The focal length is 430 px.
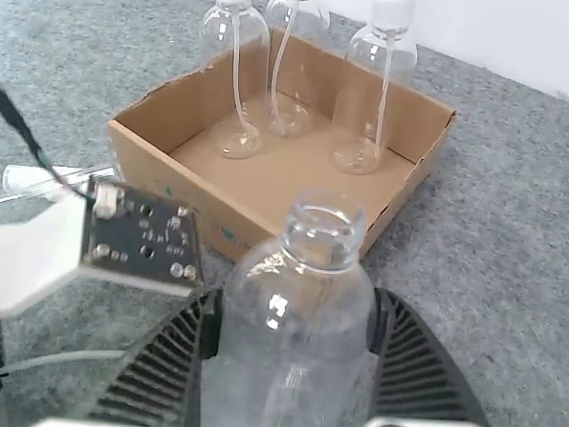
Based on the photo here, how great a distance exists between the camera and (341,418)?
0.211 metres

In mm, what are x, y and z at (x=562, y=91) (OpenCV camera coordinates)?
(253, -111, 389)

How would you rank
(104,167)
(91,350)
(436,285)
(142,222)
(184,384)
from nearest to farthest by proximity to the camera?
(184,384)
(142,222)
(91,350)
(436,285)
(104,167)

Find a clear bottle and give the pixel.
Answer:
(295, 299)

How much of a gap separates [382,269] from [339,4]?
0.313 metres

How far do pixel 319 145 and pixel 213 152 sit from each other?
8.0 centimetres

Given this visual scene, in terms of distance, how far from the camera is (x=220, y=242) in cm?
25.1

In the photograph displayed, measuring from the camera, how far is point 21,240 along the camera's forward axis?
0.144 meters

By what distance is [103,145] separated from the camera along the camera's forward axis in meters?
0.314

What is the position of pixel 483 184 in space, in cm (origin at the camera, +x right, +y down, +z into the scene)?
(14.6, -2.1, 31.6)

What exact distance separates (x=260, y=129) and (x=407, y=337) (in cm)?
24.9

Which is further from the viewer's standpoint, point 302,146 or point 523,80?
point 523,80

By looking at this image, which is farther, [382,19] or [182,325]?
[382,19]

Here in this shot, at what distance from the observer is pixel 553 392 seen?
8.88 inches

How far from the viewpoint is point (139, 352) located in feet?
0.318

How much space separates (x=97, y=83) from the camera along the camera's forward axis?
0.356 meters

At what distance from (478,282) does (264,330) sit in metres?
0.189

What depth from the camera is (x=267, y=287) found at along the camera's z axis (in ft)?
0.405
